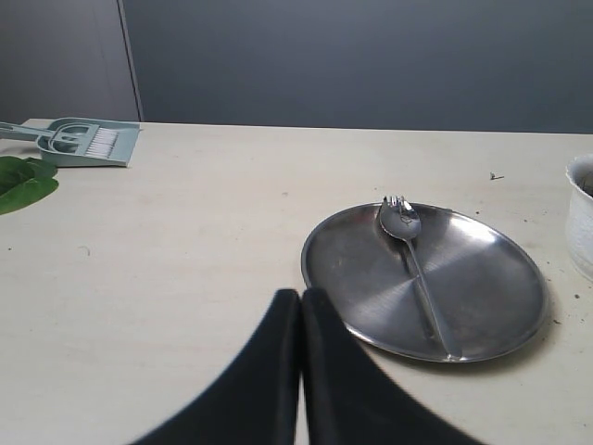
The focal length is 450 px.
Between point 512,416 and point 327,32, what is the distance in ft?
2.650

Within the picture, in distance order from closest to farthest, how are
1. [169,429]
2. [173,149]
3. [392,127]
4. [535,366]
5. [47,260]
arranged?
[169,429] < [535,366] < [47,260] < [173,149] < [392,127]

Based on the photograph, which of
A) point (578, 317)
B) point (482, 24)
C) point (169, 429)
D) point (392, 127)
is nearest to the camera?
point (169, 429)

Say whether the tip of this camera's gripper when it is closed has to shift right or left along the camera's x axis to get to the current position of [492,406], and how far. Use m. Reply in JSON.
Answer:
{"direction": "right", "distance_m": 0.128}

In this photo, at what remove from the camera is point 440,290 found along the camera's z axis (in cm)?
39.1

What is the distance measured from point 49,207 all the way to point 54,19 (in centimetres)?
64.8

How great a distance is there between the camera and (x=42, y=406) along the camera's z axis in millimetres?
296

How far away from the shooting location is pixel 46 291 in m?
0.385

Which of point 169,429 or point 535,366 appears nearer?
point 169,429

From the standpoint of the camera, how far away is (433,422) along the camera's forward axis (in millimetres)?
63

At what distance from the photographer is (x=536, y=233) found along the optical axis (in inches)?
18.49

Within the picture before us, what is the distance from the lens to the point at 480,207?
51.1cm

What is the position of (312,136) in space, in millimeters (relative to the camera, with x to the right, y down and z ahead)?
(26, -96, 668)

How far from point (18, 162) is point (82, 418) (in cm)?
36.1

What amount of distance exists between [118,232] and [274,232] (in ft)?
0.512

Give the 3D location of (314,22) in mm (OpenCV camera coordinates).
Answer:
(40, -364, 930)

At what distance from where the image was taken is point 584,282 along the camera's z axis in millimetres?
408

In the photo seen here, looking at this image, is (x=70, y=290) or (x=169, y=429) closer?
(x=169, y=429)

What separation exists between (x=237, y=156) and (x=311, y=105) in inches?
18.16

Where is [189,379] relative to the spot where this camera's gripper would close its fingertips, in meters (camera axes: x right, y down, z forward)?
(-0.074, 0.090, 0.196)

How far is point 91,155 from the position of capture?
1.870 feet

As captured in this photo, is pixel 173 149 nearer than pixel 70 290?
No

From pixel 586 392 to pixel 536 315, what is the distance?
2.41 inches

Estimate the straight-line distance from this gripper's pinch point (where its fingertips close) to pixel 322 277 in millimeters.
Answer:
278

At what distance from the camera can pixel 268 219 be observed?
482 millimetres

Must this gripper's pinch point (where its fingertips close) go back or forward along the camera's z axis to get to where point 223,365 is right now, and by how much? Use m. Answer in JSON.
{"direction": "forward", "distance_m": 0.206}

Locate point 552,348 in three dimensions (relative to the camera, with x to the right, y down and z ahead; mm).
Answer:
(193, 109, 345)
